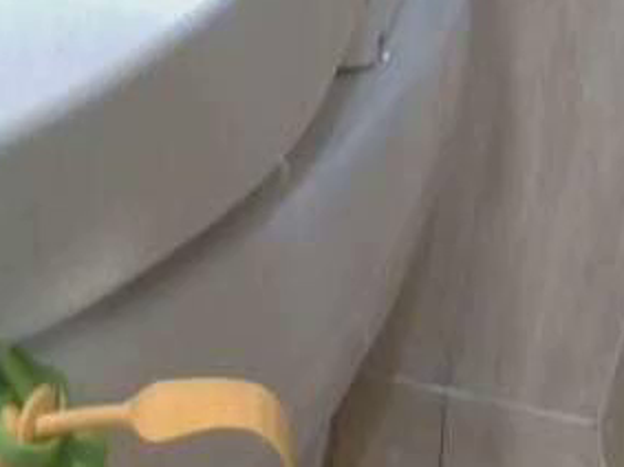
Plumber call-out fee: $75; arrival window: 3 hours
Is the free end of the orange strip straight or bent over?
Bent over
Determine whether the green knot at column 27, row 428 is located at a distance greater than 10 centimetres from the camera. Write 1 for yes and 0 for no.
1
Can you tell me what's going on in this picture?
It's a close-up of a smooth, curved, pale grey object above a brownish tiled floor, with a yellow-orange strip looped around something green in the lower left corner.
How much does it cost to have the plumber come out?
The plumber's call-out fee is $75.
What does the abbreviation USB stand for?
Universal Serial Bus
